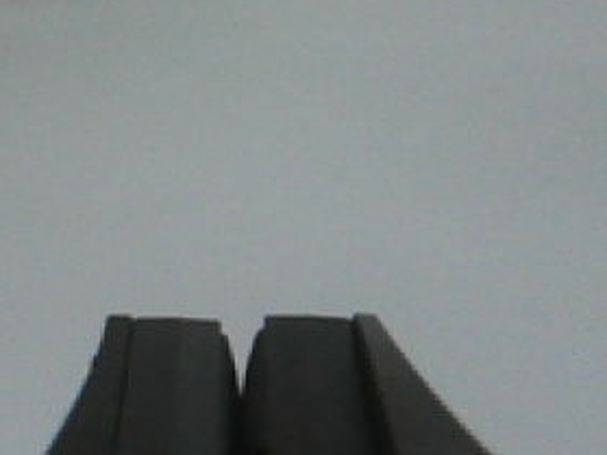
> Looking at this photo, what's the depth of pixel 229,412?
0.12 m, roughly.
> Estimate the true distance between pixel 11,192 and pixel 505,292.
Best guess: 0.71 m.
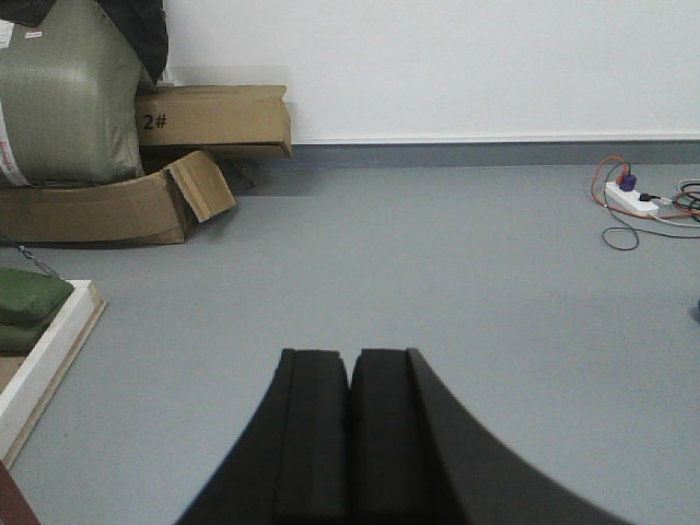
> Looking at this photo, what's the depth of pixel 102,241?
1.82 m, roughly.
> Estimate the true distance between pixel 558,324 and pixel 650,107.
Best guess: 1.14 m.
